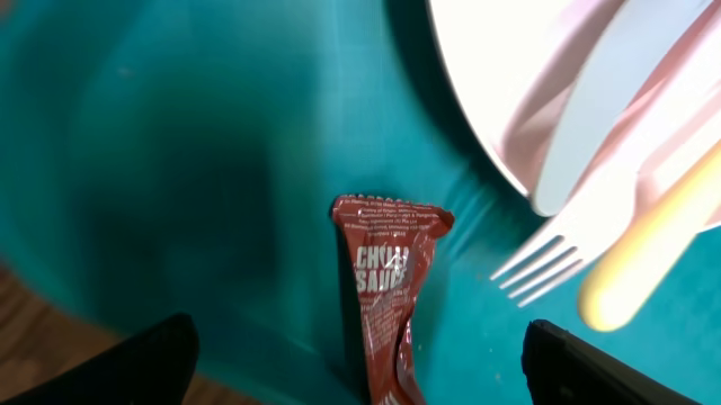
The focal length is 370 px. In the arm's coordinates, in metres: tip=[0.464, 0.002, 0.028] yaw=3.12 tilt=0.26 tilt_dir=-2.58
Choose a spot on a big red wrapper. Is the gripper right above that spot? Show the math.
Big red wrapper: at (394, 228)
Spot straight below the gripper: (339, 277)
Gap right in the picture ≈ 0.015 m
Gap up in the picture ≈ 0.021 m
Picture right, in the arm's axes = (cos(yaw), sin(yaw)) = (cos(3.12), sin(3.12)) = (-1.000, 0.022)
Picture up, in the arm's axes = (-sin(yaw), cos(yaw)) = (-0.022, -1.000)
Move = gap right · picture right + gap up · picture up = 0.015 · (-1.000, 0.022) + 0.021 · (-0.022, -1.000) = (-0.015, -0.021) m
New position = tip + move = (0.464, 0.002) + (-0.015, -0.021) = (0.449, -0.019) m
Length of the move = √((-0.015)² + (-0.021)²) = 0.026 m
Lined up (within 0.02 m)? 0.026 ≥ 0.02, so no
